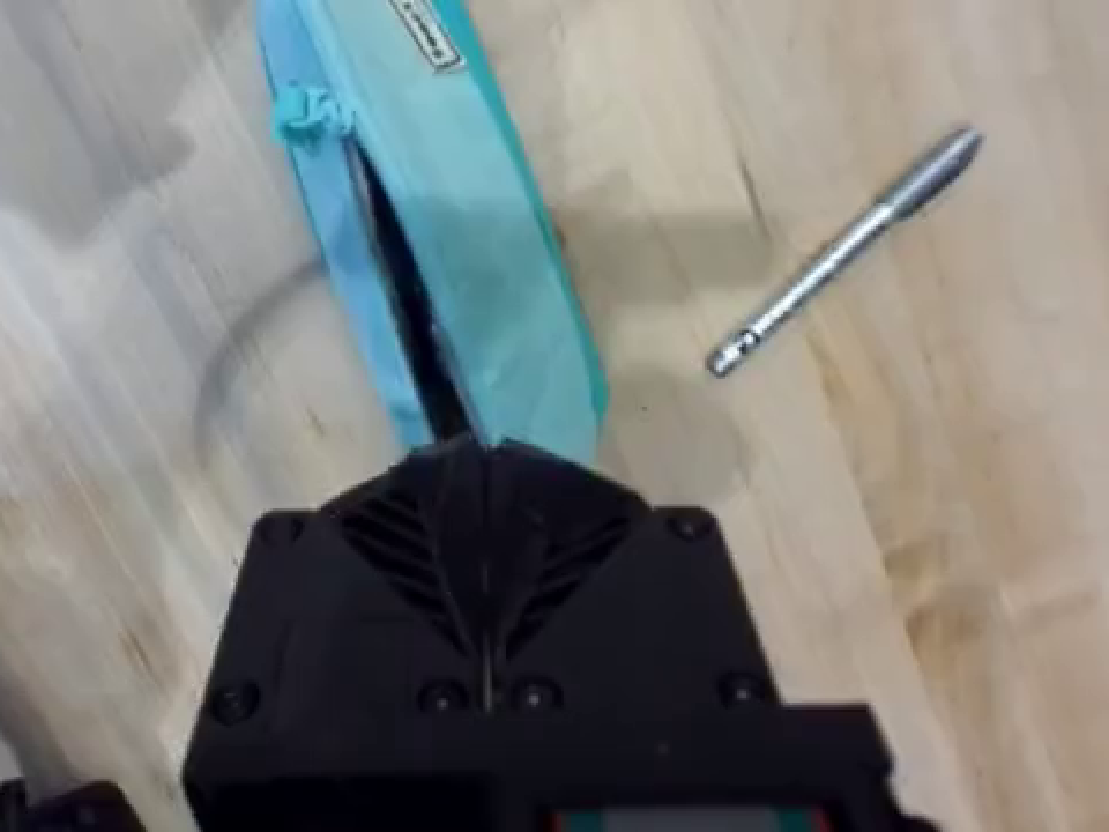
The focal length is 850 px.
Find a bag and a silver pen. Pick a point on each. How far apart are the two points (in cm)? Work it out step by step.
Bag: at (470, 255), depth ~ 27.6 cm
Silver pen: at (846, 250), depth ~ 35.3 cm
Difference across the image ~ 15.7 cm
Depth difference = 35.3 - 27.6 = 7.7 cm
Distance = sqrt(difference across the image**2 + depth difference**2) = sqrt(15.7**2 + 7.7**2) = 17.5 cm
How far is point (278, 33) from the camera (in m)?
0.26
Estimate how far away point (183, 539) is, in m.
0.38
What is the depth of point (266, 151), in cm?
34.7
